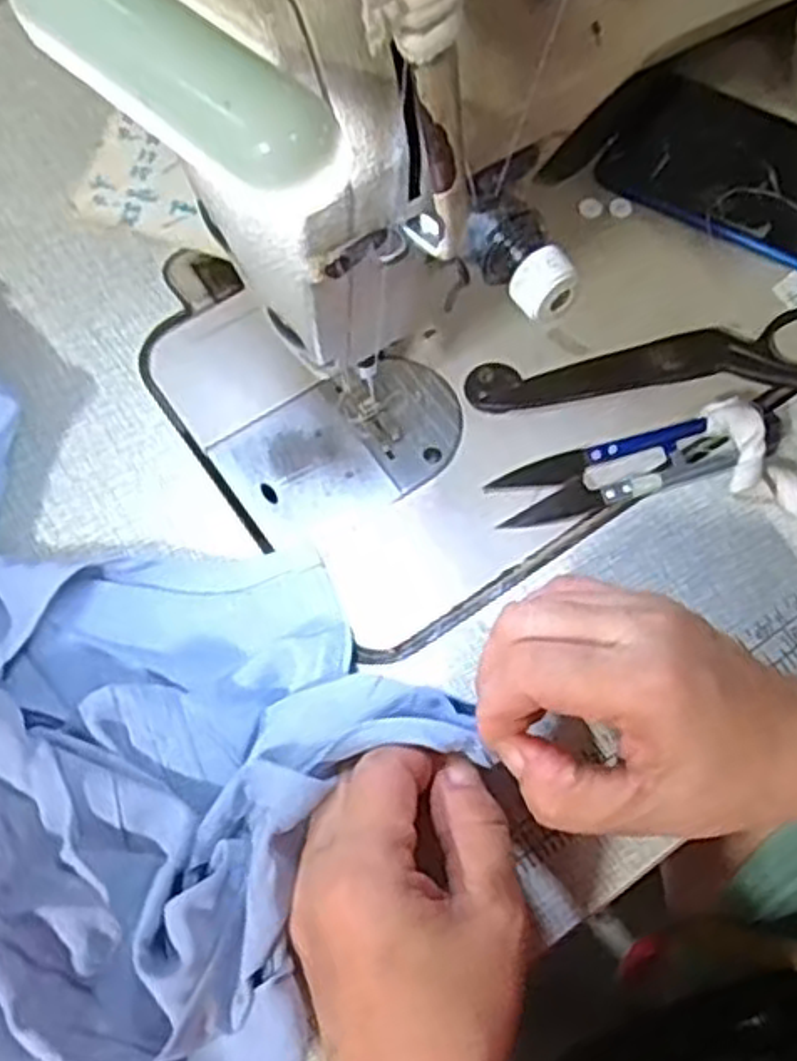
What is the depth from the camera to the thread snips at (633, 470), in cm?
38.6
